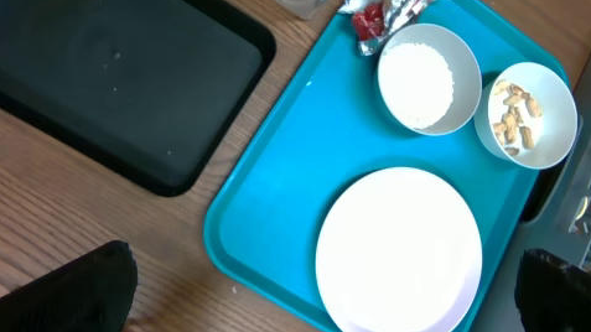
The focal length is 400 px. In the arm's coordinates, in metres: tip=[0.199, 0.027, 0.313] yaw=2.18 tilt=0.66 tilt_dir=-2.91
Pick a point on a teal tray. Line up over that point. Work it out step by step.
Teal tray: pixel (330, 139)
Going straight down, the gripper lands at: (238, 200)
Gap right in the image ≈ 0.095 m
Gap up in the image ≈ 0.064 m
Image right, in the arm's axes = (cos(yaw), sin(yaw)) = (cos(2.18), sin(2.18)) = (-0.572, 0.820)
Image up, in the arm's axes = (-sin(yaw), cos(yaw)) = (-0.820, -0.572)
Move = gap right × image right + gap up × image up = 0.095 × (-0.572, 0.820) + 0.064 × (-0.820, -0.572) = (-0.107, 0.041) m
Target = tip + move = (0.199, 0.027) + (-0.107, 0.041) = (0.092, 0.068) m
Distance to move = √((-0.107)² + 0.041²) = 0.115 m
Lined up already (within 0.02 m)? 0.115 ≥ 0.02, so no
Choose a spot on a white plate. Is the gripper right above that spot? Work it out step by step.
White plate: pixel (398, 255)
Going straight down, the gripper lands at: (238, 200)
Gap right in the image ≈ 0.169 m
Gap up in the image ≈ -0.059 m
Image right, in the arm's axes = (cos(yaw), sin(yaw)) = (cos(2.18), sin(2.18)) = (-0.572, 0.820)
Image up, in the arm's axes = (-sin(yaw), cos(yaw)) = (-0.820, -0.572)
Move = gap right × image right + gap up × image up = 0.169 × (-0.572, 0.820) + (-0.059) × (-0.820, -0.572) = (-0.048, 0.172) m
Target = tip + move = (0.199, 0.027) + (-0.048, 0.172) = (0.151, 0.199) m
Distance to move = √((-0.048)² + 0.172²) = 0.179 m
Lined up (within 0.02 m)? 0.179 ≥ 0.02, so no
